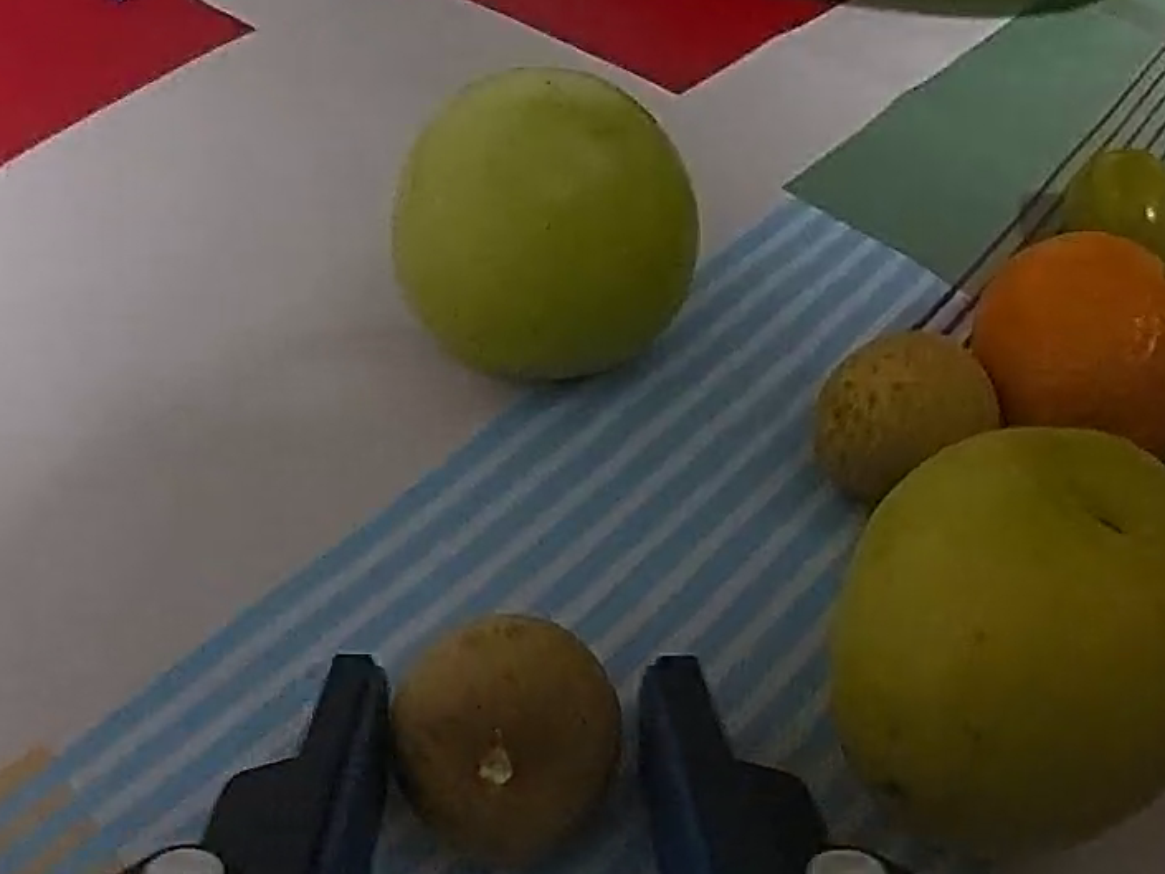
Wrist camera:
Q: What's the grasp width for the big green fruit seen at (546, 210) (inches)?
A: About 1.8 in.
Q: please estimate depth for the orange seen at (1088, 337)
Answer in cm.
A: About 12.6 cm.
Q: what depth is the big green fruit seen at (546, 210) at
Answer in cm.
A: About 14.0 cm.
